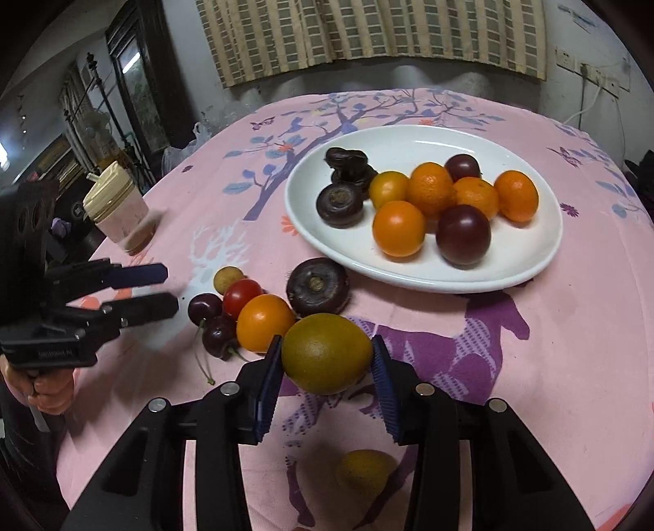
I want the one farther from the camera, the spot at x=138, y=247 or the spot at x=395, y=289.
The spot at x=138, y=247.
checking depth order, the spot at x=387, y=179 or the spot at x=303, y=467 nearer the camera?
The spot at x=303, y=467.
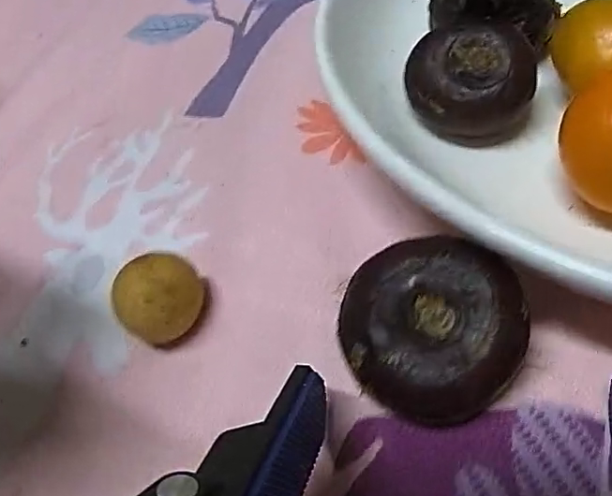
I want the one farther from the camera, the spot at x=476, y=1 or the spot at x=266, y=29.
The spot at x=266, y=29.
checking depth order, the spot at x=378, y=31 or the spot at x=387, y=227 nearer the camera?
The spot at x=387, y=227.
